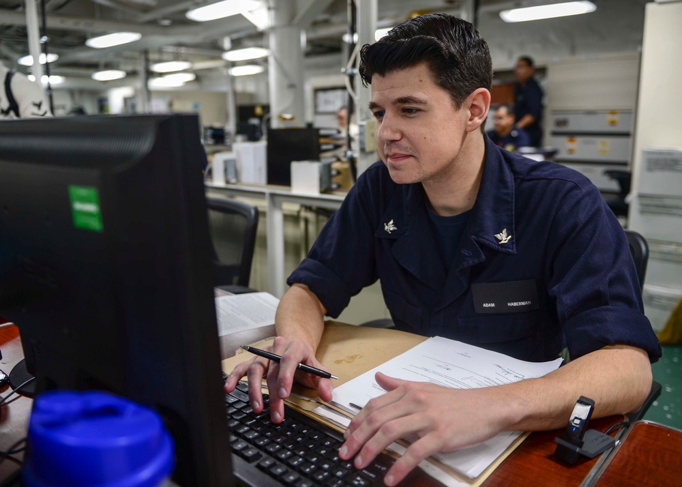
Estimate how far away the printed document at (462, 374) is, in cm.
83.5
